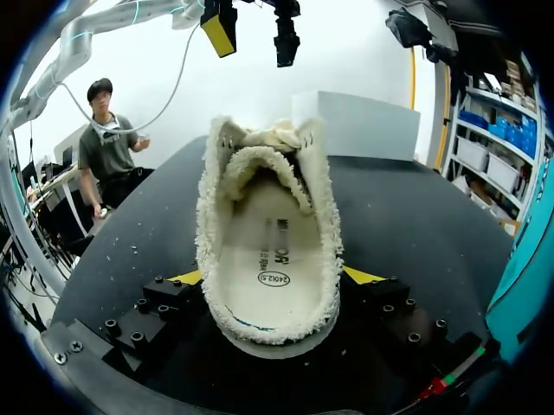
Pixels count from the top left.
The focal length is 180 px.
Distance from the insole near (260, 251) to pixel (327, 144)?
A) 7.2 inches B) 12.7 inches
B
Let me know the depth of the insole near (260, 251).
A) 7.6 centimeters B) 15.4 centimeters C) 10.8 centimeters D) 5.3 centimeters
C
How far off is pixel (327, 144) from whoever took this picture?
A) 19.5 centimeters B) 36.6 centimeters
B
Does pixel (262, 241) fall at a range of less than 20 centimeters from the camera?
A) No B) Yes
B
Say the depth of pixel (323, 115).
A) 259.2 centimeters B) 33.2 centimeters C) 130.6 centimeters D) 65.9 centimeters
B
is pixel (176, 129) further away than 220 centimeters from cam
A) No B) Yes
A
